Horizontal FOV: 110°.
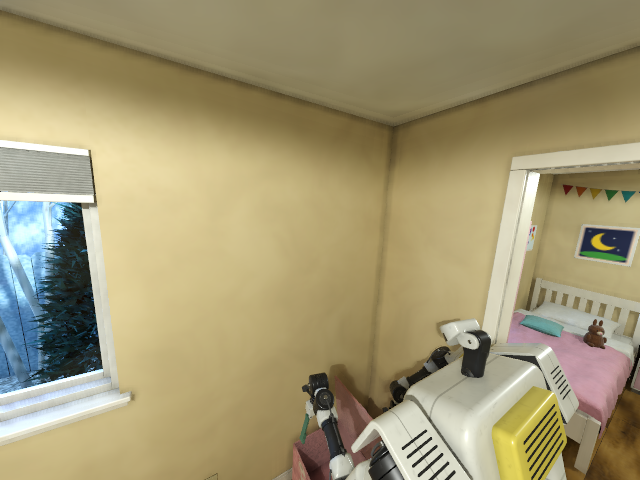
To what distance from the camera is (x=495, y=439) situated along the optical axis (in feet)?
1.497

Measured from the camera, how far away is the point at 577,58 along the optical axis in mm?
774

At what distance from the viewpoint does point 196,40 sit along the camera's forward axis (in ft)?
2.520

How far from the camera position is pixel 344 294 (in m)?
1.556

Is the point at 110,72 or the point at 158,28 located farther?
the point at 110,72

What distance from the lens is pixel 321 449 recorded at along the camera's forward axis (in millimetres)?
1634

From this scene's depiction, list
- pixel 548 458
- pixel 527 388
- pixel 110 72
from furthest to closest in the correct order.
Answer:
pixel 110 72, pixel 527 388, pixel 548 458

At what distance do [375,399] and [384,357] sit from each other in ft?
1.342

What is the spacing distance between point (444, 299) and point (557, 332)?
2289mm

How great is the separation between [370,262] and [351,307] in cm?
34.9

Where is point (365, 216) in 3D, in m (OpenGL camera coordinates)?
(0.309, 0.160, -1.535)

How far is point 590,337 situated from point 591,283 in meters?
1.051

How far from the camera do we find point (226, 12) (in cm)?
64.6

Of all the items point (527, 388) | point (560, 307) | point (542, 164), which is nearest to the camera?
point (527, 388)

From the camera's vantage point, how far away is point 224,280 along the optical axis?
1.133 m

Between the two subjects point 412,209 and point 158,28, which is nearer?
point 158,28

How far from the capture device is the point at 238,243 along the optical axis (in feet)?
3.732

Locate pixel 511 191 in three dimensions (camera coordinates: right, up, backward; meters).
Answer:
(0.831, 0.210, -0.980)

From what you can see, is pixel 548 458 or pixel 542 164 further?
pixel 542 164

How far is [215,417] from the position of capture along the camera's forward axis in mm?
1229

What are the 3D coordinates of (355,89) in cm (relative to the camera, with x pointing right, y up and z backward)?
(16.5, 70.0, -105.2)

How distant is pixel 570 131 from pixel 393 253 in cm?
98.5

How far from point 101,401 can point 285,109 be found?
1.545 meters
